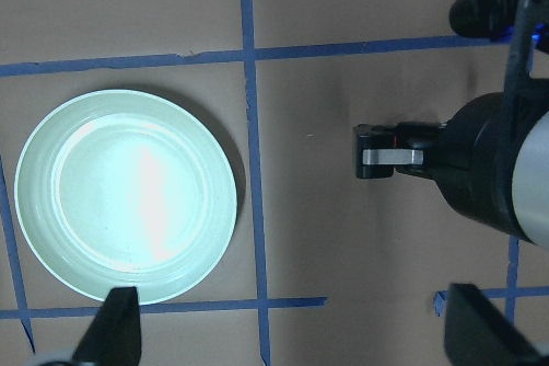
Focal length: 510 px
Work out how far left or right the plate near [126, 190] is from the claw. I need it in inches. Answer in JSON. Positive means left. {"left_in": 5.3}
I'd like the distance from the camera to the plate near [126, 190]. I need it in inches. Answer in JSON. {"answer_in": 18.4}
